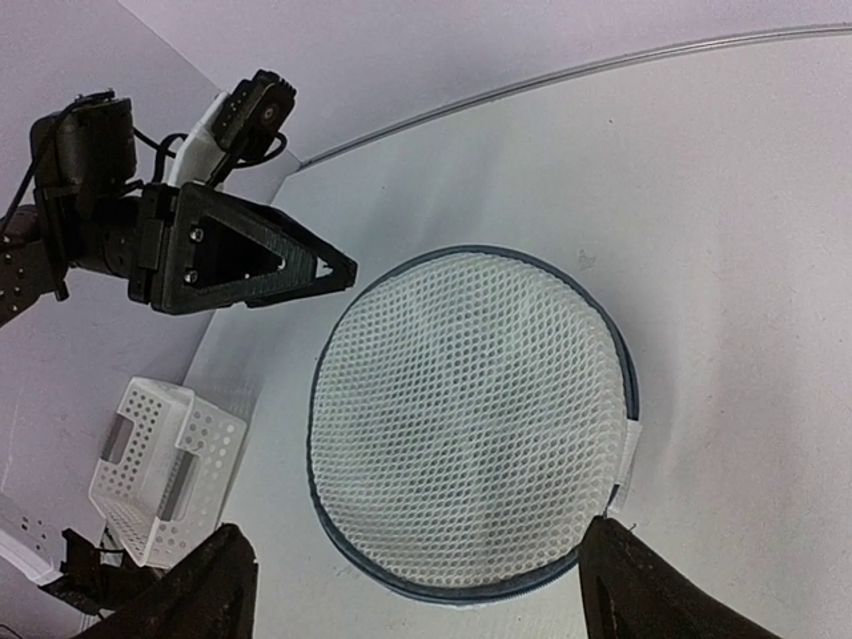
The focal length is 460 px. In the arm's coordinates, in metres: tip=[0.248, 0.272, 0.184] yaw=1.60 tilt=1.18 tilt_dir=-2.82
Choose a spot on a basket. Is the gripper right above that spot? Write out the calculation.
Basket: at (164, 518)
Spot straight below the gripper: (544, 565)
Gap right in the image ≈ -0.407 m
Gap up in the image ≈ 0.058 m
Image right, in the arm's axes = (cos(yaw), sin(yaw)) = (cos(1.60), sin(1.60)) = (-0.029, 1.000)
Image up, in the arm's axes = (-sin(yaw), cos(yaw)) = (-1.000, -0.029)
Move = gap right × image right + gap up × image up = -0.407 × (-0.029, 1.000) + 0.058 × (-1.000, -0.029) = (-0.046, -0.409) m
Goal = tip + move = (0.248, 0.272) + (-0.046, -0.409) = (0.202, -0.137) m
Distance to move = √((-0.046)² + (-0.409)²) = 0.412 m
Lined up (within 0.02 m)? 0.412 ≥ 0.02, so no
